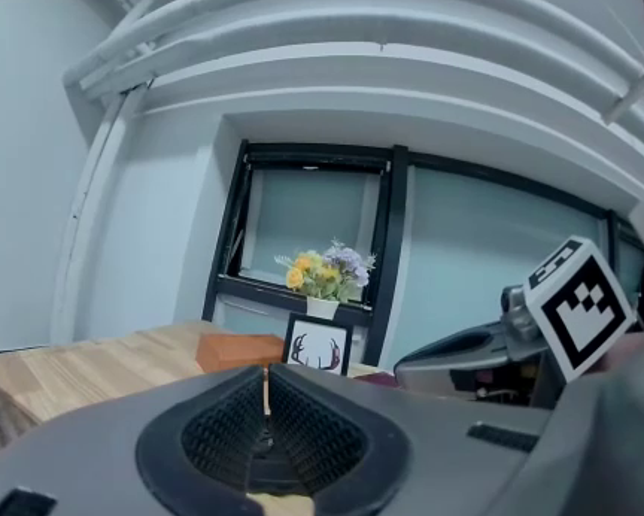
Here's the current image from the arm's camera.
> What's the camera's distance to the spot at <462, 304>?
It's about 116.1 centimeters away.
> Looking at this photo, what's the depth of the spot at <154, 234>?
Around 96.3 centimeters.
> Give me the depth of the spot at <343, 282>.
Roughly 58.2 centimeters.
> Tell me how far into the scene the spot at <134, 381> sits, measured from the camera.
Close to 31.5 centimeters.
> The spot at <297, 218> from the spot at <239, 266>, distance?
The distance is about 47.0 centimeters.
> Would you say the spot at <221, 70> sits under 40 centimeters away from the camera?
Nope
